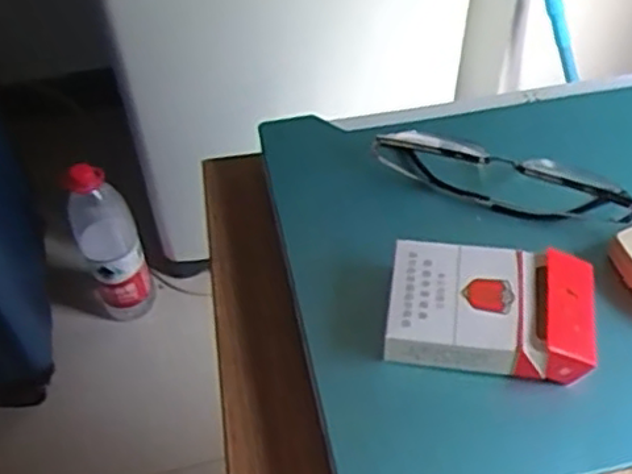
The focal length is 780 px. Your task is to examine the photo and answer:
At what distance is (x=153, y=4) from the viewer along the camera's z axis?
129.1cm

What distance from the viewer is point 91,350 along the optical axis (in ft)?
4.207

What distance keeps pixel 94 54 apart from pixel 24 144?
363 millimetres

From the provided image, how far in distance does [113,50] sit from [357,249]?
1105 millimetres

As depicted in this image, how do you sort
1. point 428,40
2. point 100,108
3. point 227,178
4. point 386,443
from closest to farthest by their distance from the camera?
1. point 386,443
2. point 227,178
3. point 428,40
4. point 100,108

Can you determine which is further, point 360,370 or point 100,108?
point 100,108

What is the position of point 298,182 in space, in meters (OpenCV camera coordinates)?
(-0.011, -0.034, 0.479)

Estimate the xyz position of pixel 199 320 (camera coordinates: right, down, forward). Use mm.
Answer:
(-198, 142, 1329)

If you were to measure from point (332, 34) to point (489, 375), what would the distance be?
96.8cm

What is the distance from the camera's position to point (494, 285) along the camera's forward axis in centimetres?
37.4

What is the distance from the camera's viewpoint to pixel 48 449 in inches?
47.54

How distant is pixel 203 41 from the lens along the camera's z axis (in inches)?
53.03

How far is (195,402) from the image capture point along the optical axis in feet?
3.965

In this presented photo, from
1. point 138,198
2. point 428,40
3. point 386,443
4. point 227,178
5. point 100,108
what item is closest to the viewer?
point 386,443

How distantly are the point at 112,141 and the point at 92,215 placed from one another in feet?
1.605

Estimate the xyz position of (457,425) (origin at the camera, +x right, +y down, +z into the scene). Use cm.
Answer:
(6.5, 8.7, 35.9)

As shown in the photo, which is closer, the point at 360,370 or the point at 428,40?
the point at 360,370

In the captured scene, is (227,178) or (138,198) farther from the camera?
(138,198)

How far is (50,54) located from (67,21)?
11.9 centimetres

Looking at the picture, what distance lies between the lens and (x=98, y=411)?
1.228 meters

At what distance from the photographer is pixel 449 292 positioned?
14.65 inches

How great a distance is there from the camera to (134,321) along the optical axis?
1.331 m

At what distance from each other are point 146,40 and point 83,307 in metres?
0.480
